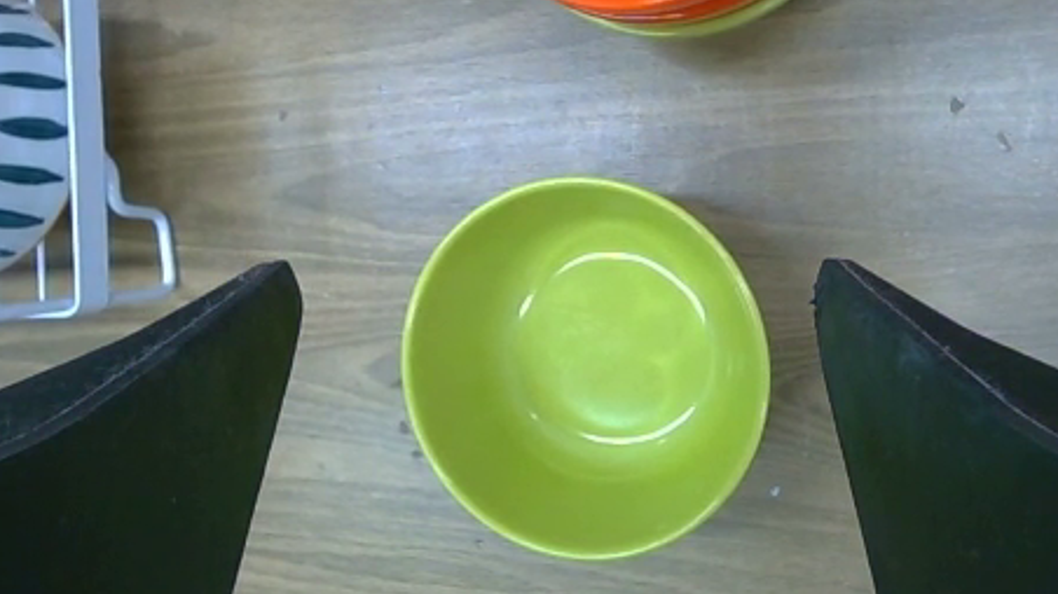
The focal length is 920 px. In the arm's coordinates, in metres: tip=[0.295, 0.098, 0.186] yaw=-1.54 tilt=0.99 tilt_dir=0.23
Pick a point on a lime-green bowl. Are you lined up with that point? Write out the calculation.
Lime-green bowl: pixel (586, 358)
Where the gripper would land if lowered straight down: (702, 265)
Gap right in the image ≈ -0.045 m
Gap up in the image ≈ -0.033 m
Image right, in the arm's axes = (cos(yaw), sin(yaw)) = (cos(-1.54), sin(-1.54)) = (0.031, -1.000)
Image up, in the arm's axes = (-sin(yaw), cos(yaw)) = (1.000, 0.031)
Move = gap right * image right + gap up * image up = -0.045 * (0.031, -1.000) + (-0.033) * (1.000, 0.031) = (-0.034, 0.044) m
New position = tip + move = (0.295, 0.098) + (-0.034, 0.044) = (0.261, 0.142) m
Distance to move = sqrt((-0.034)^2 + 0.044^2) = 0.056 m
Lined up (within 0.02 m)? 0.056 >= 0.02, so no
